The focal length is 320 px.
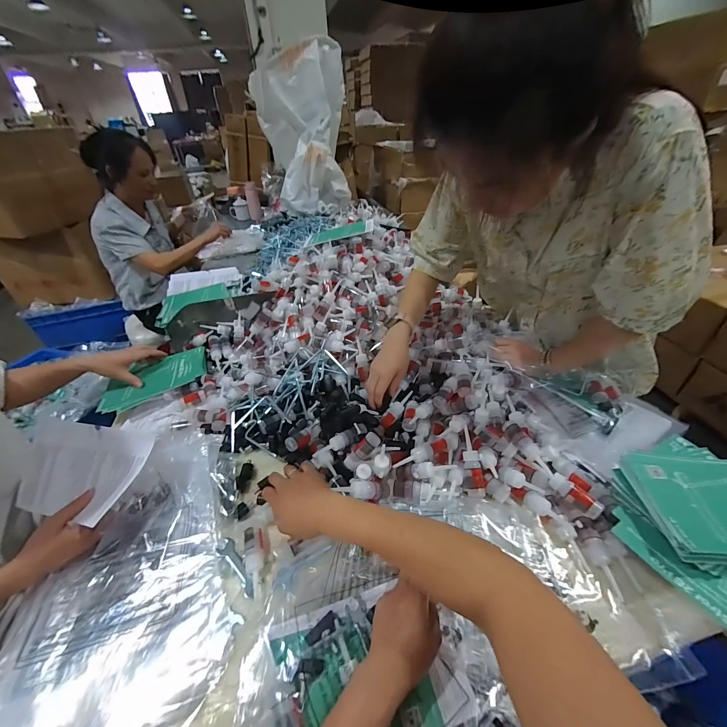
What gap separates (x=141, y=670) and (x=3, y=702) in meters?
0.156

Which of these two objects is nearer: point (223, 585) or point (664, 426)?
point (223, 585)

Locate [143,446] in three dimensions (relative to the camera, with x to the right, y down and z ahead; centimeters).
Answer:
(-34.8, 13.1, 50.9)

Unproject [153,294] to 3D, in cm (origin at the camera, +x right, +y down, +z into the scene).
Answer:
(-92.6, -30.4, 141.7)

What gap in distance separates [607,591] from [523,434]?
21.8cm

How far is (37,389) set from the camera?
68.2 cm

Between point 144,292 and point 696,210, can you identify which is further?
point 144,292

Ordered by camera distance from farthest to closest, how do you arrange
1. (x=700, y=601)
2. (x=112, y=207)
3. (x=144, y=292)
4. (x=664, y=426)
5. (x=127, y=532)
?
(x=144, y=292) → (x=112, y=207) → (x=664, y=426) → (x=127, y=532) → (x=700, y=601)

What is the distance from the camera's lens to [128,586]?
0.450 metres

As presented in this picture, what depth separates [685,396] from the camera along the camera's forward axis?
1426 millimetres

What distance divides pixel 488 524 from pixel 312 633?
27.7 cm

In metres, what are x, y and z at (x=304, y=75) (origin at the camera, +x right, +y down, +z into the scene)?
(-0.241, -1.168, 1.301)

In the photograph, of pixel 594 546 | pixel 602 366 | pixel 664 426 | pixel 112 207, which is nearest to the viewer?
pixel 594 546

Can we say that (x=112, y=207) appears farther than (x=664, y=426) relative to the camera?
Yes

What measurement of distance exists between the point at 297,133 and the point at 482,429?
1.532 metres

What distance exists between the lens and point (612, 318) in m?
0.487

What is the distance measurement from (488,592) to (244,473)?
17.06 inches

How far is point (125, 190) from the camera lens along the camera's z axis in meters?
1.235

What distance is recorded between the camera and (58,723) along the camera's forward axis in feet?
1.157

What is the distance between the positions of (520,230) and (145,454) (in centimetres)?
69.9

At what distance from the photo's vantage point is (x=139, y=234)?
1.264 metres

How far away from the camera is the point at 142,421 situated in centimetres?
69.3

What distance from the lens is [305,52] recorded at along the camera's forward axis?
49.69 inches
